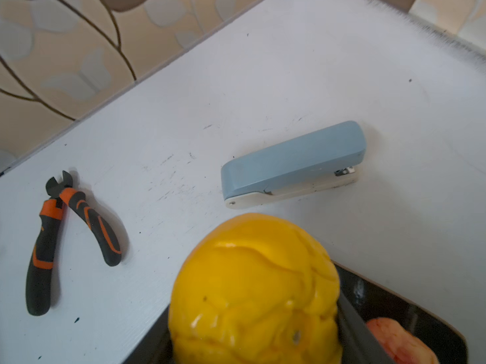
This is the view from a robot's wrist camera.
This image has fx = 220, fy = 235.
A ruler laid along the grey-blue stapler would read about 139 millimeters.
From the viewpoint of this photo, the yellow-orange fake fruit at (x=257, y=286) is 65 millimeters away.
